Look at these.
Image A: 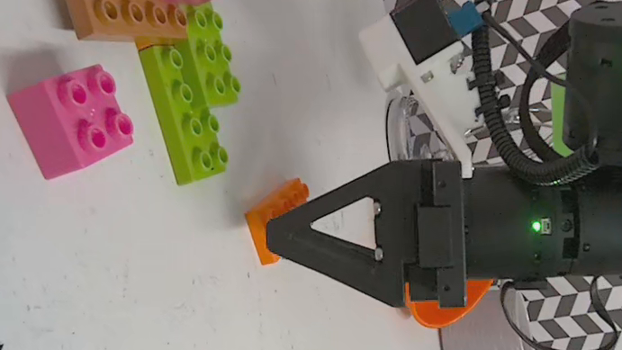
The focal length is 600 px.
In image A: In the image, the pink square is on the left.
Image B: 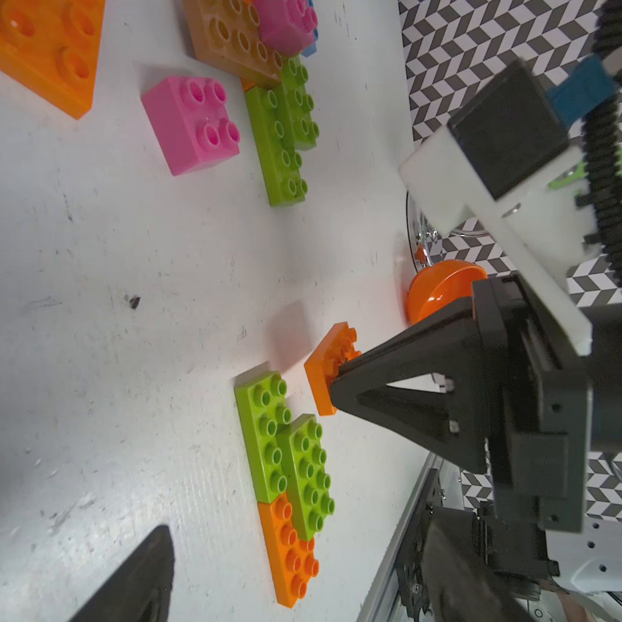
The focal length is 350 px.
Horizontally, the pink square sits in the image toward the left.
